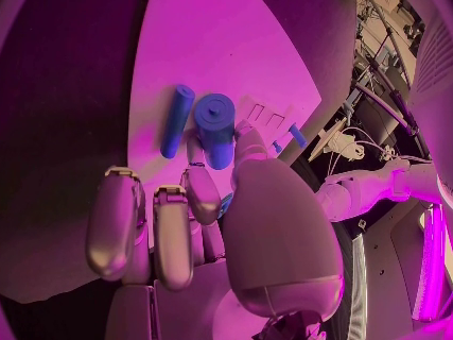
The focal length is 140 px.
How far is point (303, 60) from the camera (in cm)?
14.8
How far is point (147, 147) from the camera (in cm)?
11.1
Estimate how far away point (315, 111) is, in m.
0.332
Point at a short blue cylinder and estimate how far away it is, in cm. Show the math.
Position in the image: (181, 104)
Edges: (166, 157), (187, 87)
Size in pixels = √((187 − 166)² + (157 − 87)²) = 73 px
Actual size ≈ 4.9 cm
Depth = focal length × actual size / size in pixels = 140 × 4.9 / 73 = 9.4 cm
